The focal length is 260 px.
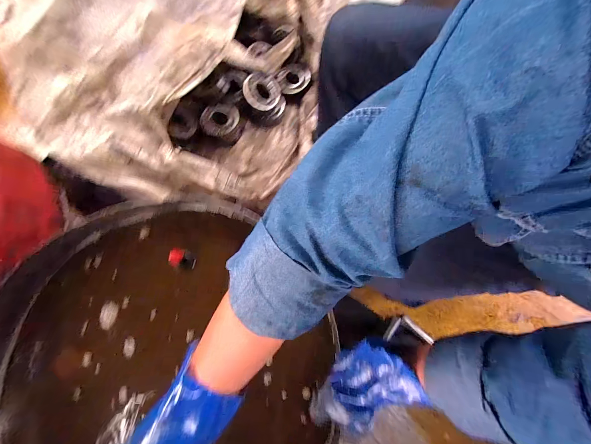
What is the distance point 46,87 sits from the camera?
57.5cm

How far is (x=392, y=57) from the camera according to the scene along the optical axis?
387 millimetres

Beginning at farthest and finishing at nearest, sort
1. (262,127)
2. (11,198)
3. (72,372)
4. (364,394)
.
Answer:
1. (262,127)
2. (11,198)
3. (72,372)
4. (364,394)

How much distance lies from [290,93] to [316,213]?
778 millimetres

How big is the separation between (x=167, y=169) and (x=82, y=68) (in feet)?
1.075

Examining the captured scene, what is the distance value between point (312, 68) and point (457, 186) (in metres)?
0.829

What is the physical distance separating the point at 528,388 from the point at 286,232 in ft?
0.813

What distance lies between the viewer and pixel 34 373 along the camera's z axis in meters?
0.412

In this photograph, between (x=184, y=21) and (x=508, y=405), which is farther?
(x=184, y=21)

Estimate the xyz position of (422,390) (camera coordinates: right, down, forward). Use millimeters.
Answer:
(142, 189, 286)

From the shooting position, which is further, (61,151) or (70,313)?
(61,151)

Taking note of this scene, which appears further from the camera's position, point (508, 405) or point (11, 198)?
point (11, 198)

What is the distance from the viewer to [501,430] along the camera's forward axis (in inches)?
9.24

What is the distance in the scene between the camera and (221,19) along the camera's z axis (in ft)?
2.430

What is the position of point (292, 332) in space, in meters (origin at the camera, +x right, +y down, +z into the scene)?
(-0.003, 0.096, 0.221)

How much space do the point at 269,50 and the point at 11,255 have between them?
79.3 centimetres

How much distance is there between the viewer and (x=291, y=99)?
0.852m

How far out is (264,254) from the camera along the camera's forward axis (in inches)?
7.91

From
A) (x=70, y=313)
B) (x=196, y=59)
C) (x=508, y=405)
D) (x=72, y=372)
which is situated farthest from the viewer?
(x=196, y=59)

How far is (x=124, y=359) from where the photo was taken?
0.430 m

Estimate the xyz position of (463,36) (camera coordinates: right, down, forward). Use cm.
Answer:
(8.0, -8.8, 12.2)

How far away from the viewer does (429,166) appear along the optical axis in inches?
5.35

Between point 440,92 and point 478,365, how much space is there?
269 mm
